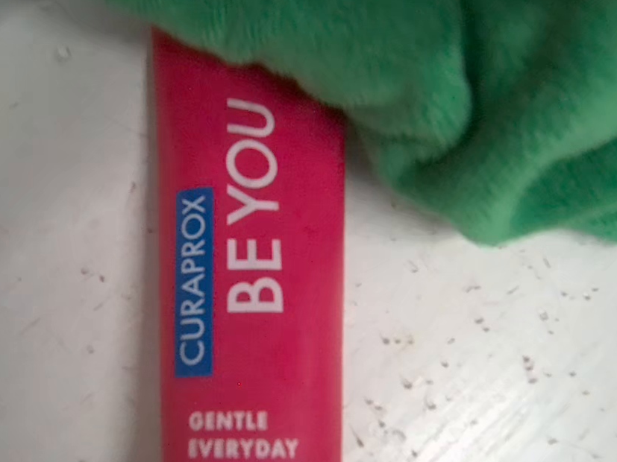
depth to the slim magenta toothpaste tube at (252, 333)	8.4 centimeters.
the surface at (16, 379) observed depth	8.9 centimeters.
the surface at (399, 409) distance from viewpoint	10.4 centimeters.
farther from lens, the surface at (486, 192) or the surface at (576, 330)	The surface at (576, 330).
point-to-point distance the surface at (486, 192)–the slim magenta toothpaste tube at (252, 333)	4.5 centimeters.
the surface at (412, 219) distance from lens	11.3 centimeters.
the surface at (13, 408) depth value	8.8 centimeters.
